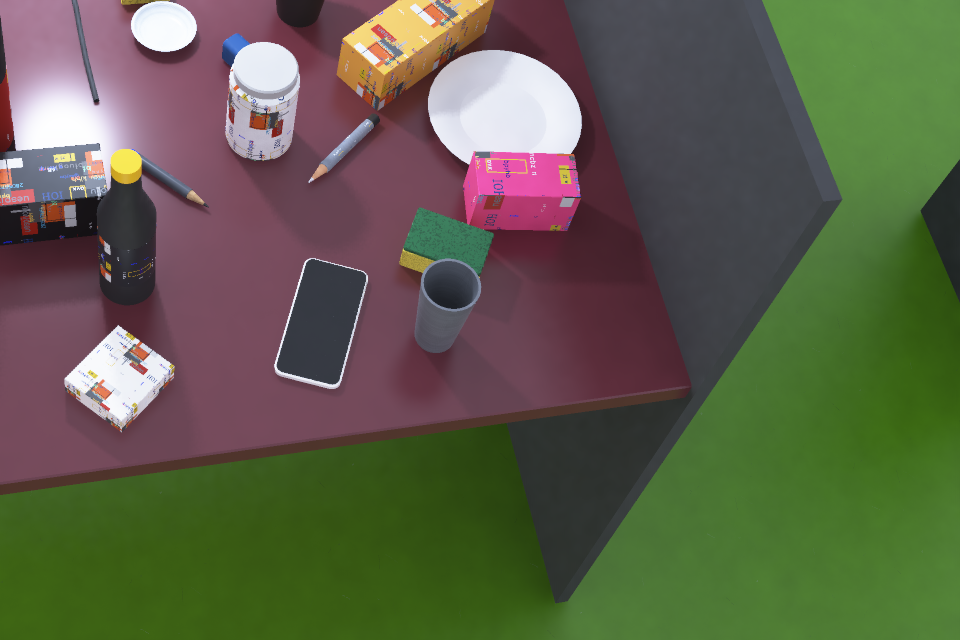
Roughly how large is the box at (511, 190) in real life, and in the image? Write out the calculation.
Physical span ≈ 13.6 cm
Endpoints: (464, 189), (580, 193)
Apparent span = sqrt((580 - 464)^2 + (193 - 189)^2) = 116 px
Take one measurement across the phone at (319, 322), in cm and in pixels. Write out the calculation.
Physical span ≈ 7.3 cm
Endpoints: (289, 315), (353, 332)
Apparent span = sqrt((353 - 289)^2 + (332 - 315)^2) = 66 px
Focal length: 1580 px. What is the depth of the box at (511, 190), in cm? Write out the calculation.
Depth = focal length * physical span / apparent span = 1580 * 13.6 / 116 = 185.2 cm
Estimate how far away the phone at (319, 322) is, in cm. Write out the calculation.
Depth = focal length * physical span / apparent span = 1580 * 7.3 / 66 = 174.8 cm
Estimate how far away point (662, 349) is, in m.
1.828
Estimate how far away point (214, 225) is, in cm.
179.9
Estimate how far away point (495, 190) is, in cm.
180.6
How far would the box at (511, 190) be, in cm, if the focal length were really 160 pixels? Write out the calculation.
Depth = focal length * physical span / apparent span = 160 * 13.6 / 116 = 18.8 cm
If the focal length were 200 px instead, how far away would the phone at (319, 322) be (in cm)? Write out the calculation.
Depth = focal length * physical span / apparent span = 200 * 7.3 / 66 = 22.1 cm
